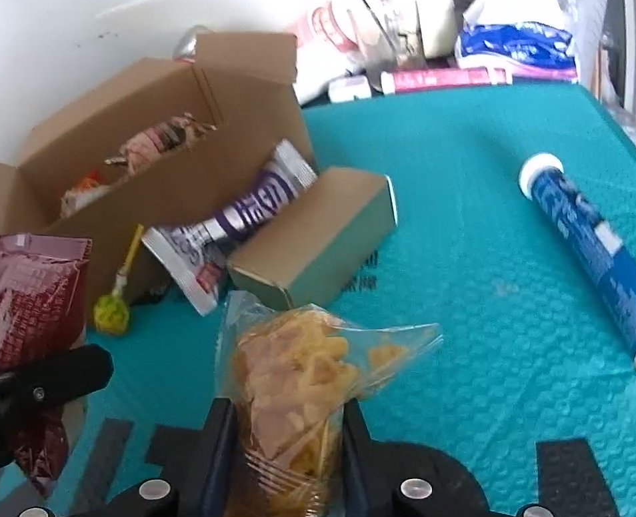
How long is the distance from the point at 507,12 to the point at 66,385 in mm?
509

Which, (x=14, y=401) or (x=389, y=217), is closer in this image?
(x=14, y=401)

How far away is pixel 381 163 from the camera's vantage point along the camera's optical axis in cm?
32.1

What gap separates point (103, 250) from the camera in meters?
0.241

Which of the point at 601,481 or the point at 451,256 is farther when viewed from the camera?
the point at 451,256

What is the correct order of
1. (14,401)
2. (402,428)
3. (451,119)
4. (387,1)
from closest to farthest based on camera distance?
(14,401)
(402,428)
(451,119)
(387,1)

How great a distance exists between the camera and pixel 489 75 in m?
0.387

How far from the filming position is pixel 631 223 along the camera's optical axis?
0.682 feet

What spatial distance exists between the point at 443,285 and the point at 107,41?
0.869 m

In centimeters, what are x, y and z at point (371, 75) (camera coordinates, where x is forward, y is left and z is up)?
(47.8, -6.9, 23.2)

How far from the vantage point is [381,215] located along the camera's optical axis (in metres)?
0.243

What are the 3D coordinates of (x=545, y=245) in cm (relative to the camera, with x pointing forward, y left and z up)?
(21.7, -13.6, 1.1)

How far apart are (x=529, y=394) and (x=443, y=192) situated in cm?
15.9

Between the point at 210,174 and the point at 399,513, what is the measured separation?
0.235 meters

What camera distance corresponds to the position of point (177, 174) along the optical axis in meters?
0.245

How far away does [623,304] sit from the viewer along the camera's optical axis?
152mm

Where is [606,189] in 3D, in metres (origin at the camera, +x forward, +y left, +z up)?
(0.235, -0.204, 0.054)

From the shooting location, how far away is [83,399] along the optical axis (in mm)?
135

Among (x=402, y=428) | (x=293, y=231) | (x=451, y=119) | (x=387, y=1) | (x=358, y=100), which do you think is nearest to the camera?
(x=402, y=428)

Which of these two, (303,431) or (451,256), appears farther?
(451,256)

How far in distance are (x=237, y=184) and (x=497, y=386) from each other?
8.13 inches

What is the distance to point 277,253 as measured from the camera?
0.211 m

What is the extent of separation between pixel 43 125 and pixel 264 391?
0.595 meters
